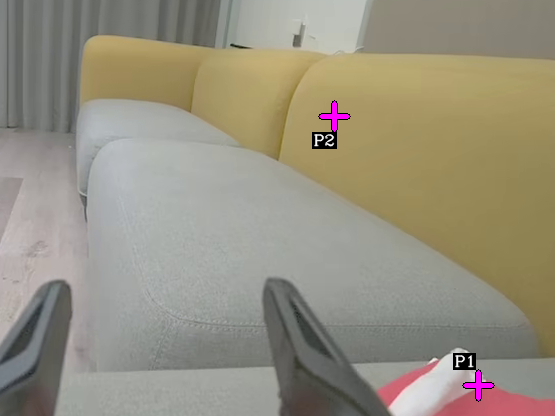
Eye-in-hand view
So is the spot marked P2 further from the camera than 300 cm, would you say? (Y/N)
N
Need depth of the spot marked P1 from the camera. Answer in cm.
40.6 cm
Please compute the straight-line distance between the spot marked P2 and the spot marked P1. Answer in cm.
105.0 cm
